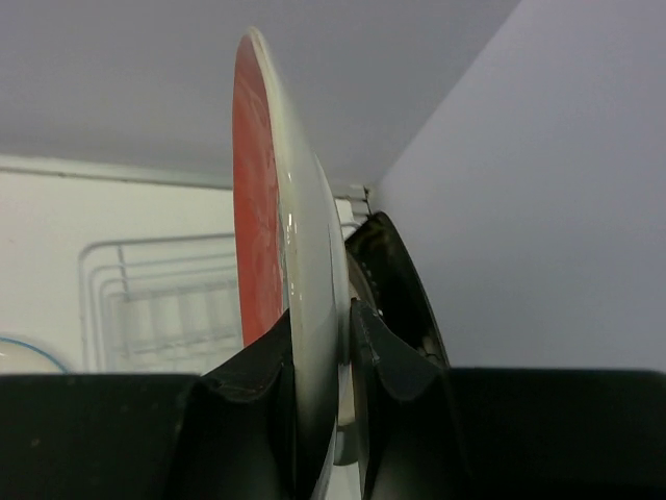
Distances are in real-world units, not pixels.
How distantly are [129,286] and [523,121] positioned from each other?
48.1 cm

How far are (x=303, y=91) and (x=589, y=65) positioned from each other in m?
0.302

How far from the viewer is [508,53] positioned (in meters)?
0.460

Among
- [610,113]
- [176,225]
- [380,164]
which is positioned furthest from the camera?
[380,164]

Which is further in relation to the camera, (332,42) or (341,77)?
(341,77)

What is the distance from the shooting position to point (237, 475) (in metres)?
0.053

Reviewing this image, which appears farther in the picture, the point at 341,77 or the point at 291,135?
the point at 341,77

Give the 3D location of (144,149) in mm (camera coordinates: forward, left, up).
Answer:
(546, 248, 132)

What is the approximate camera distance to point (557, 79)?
40.5cm

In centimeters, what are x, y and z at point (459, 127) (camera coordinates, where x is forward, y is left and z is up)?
(53.2, -16.9, 15.7)

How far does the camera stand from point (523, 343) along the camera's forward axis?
43.1 cm

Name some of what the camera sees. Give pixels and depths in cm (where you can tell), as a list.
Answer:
- red-and-teal floral plate (279, 229)
- rack (156, 297): 48.1 cm
- black-rimmed plate (404, 279): 38.1 cm

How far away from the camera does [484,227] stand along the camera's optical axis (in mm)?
490

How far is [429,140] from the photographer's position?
1.928ft

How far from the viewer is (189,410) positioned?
0.036 m

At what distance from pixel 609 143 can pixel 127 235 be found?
1.714ft

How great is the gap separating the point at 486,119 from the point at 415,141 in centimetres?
14.0

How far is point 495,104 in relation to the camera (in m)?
0.477
